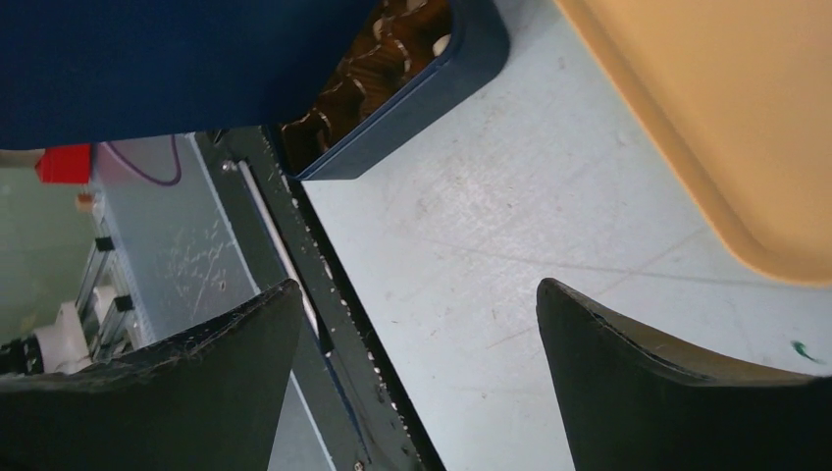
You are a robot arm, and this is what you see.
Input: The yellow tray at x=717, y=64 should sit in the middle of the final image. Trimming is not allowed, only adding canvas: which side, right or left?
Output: right
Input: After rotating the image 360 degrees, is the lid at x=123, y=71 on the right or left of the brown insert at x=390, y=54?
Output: left
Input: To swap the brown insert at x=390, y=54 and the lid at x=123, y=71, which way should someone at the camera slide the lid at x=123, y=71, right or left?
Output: right
